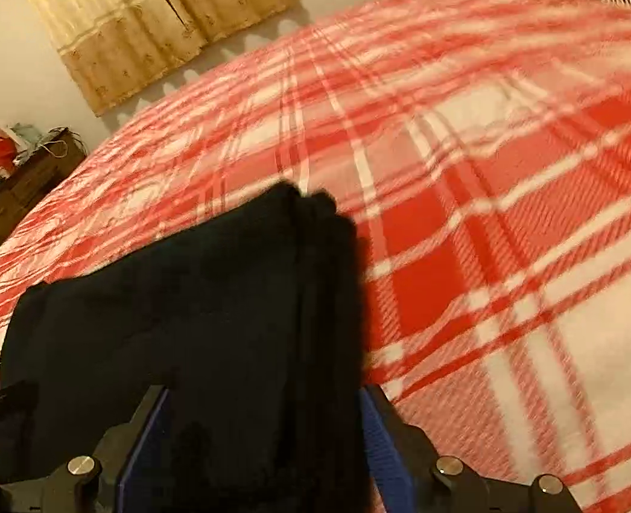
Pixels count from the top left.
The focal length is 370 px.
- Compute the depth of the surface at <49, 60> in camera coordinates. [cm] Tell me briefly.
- The depth of the surface at <49, 60> is 182.1 centimeters.
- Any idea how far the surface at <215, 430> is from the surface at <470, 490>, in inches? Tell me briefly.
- A string stretched from the surface at <215, 430> to the surface at <470, 490> would measure 3.4 inches.
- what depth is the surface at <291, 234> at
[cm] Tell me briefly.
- In camera coordinates, the surface at <291, 234> has a depth of 15.3 centimeters.
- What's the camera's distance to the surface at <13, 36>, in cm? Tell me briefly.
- Measured from the camera, the surface at <13, 36> is 162.4 centimeters away.
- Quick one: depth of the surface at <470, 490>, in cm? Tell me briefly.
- Along the camera's viewing axis, the surface at <470, 490> is 6.2 centimeters out.
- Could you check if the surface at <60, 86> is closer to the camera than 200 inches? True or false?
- True.
